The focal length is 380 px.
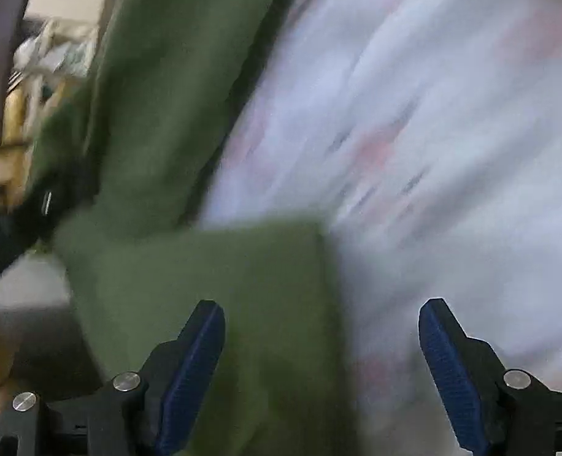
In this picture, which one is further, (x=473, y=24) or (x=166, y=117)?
(x=166, y=117)

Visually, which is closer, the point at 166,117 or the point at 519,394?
the point at 519,394

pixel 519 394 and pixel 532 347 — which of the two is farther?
pixel 532 347

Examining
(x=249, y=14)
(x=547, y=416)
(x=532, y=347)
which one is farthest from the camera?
(x=249, y=14)

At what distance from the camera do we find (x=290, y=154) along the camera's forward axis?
6.71 inches

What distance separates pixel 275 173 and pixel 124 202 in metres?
0.094

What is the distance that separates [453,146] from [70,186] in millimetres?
198

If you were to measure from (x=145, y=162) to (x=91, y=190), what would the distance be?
41 mm

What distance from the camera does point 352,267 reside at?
5.94 inches

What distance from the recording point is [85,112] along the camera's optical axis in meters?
0.197

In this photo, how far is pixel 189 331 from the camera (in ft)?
0.324

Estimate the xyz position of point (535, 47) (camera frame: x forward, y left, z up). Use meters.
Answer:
(0.094, -0.084, 0.060)

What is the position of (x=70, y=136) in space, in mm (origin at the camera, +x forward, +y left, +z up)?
(199, 129, 53)

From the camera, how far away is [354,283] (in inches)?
5.93

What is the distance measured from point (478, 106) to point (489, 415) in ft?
0.313

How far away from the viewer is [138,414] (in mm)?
72

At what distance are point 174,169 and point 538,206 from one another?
174 mm

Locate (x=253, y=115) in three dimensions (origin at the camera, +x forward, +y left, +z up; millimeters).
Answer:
(187, 15, 57)

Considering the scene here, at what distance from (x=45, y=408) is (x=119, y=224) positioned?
15.2 centimetres

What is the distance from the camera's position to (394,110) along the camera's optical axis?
130 mm

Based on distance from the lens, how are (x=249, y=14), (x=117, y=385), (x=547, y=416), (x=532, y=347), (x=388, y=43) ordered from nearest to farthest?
(x=547, y=416), (x=117, y=385), (x=532, y=347), (x=388, y=43), (x=249, y=14)

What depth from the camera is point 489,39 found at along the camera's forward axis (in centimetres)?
10.3

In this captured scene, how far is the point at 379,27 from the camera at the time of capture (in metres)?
0.132
